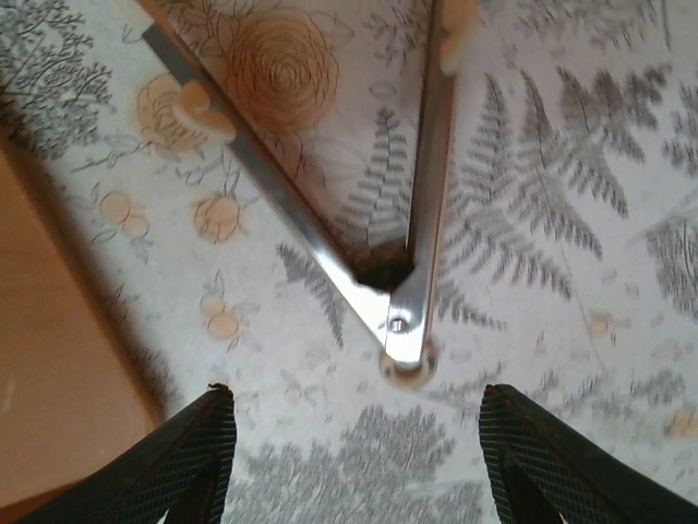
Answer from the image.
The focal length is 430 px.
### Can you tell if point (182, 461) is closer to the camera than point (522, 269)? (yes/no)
Yes

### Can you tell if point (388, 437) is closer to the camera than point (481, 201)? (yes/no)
No

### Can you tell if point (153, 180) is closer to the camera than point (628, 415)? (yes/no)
Yes

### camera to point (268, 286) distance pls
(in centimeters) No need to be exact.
17 cm

